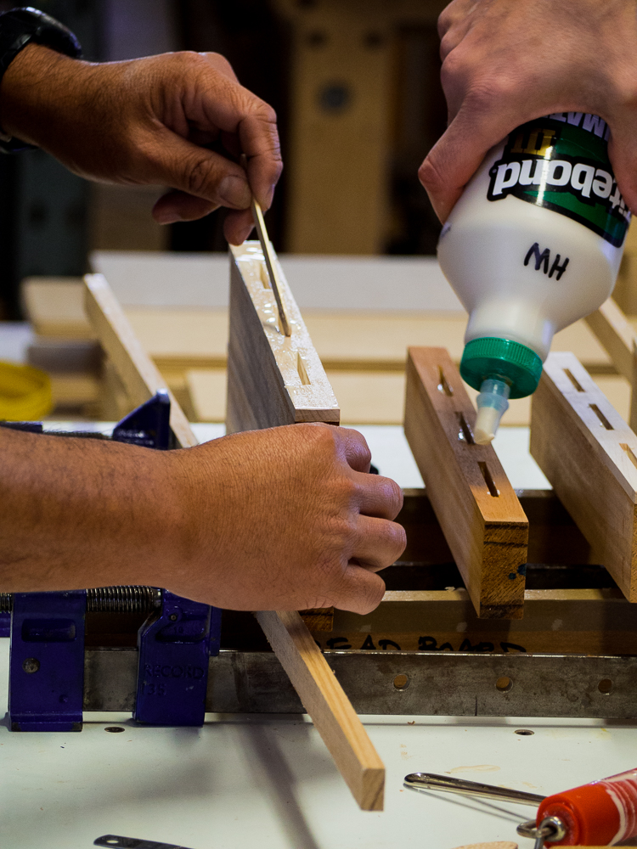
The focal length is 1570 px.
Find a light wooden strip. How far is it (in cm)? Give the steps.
Position in the image: (465, 486)
Opposite edges: (417, 348), (511, 618)
Apparent size = √((511 - 417)² + (618 - 348)²) = 286 px
Real size ≈ 13.4 cm
Depth = focal length · real size / apparent size = 1570 · 13.4 / 286 = 73.6 cm
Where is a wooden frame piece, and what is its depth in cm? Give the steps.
Position in the image: (275, 622)
Opposite edges: (97, 274), (381, 809)
Apparent size = √((381 - 97)² + (809 - 274)²) = 606 px
Real size ≈ 25.5 cm
Depth = focal length · real size / apparent size = 1570 · 25.5 / 606 = 66.1 cm
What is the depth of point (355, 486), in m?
0.658
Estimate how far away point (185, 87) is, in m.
0.861
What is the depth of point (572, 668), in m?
0.718
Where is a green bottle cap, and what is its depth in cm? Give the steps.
Position in the image: (501, 364)
Opposite edges: (462, 355), (540, 374)
Apparent size = √((540 - 462)² + (374 - 355)²) = 80 px
Real size ≈ 3.5 cm
Depth = focal length · real size / apparent size = 1570 · 3.5 / 80 = 68.7 cm
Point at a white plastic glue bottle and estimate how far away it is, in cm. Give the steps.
Position in the image: (532, 252)
Opposite edges: (476, 441), (573, 112)
Apparent size = √((573 - 476)² + (441 - 112)²) = 343 px
Real size ≈ 15.2 cm
Depth = focal length · real size / apparent size = 1570 · 15.2 / 343 = 69.6 cm
